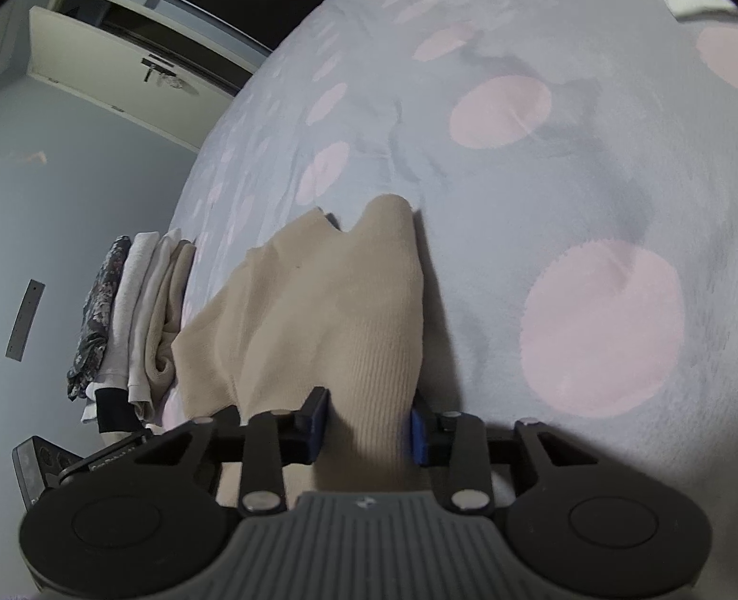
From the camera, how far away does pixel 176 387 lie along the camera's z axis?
433 mm

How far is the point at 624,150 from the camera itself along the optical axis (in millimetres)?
121

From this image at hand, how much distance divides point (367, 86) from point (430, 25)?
102 mm

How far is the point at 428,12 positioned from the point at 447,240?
337 mm

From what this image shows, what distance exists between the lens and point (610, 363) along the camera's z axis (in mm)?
104

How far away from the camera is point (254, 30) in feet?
5.88

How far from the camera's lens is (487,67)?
20.7cm

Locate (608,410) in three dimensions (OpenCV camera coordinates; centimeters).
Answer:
(8.3, 3.7, 9.8)

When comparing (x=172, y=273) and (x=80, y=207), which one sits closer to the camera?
(x=172, y=273)

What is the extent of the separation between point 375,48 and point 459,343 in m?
0.40

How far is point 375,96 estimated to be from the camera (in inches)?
12.11

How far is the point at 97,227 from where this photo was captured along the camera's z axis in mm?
1675

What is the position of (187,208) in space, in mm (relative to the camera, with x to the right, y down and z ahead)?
(-531, -271, 921)

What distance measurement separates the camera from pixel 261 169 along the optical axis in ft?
1.55

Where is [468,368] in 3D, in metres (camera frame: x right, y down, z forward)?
(0.043, 0.029, 0.145)

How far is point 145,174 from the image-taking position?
2.06 m

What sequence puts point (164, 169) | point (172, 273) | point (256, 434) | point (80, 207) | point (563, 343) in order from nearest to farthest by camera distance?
point (256, 434), point (563, 343), point (172, 273), point (80, 207), point (164, 169)

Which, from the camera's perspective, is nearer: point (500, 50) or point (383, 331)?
point (383, 331)

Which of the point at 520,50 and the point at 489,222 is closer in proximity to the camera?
the point at 489,222

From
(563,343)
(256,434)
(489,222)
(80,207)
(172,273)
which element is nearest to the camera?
(256,434)

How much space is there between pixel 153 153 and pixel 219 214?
2318mm

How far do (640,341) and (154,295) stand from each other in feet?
1.97

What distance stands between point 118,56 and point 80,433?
228.4 cm
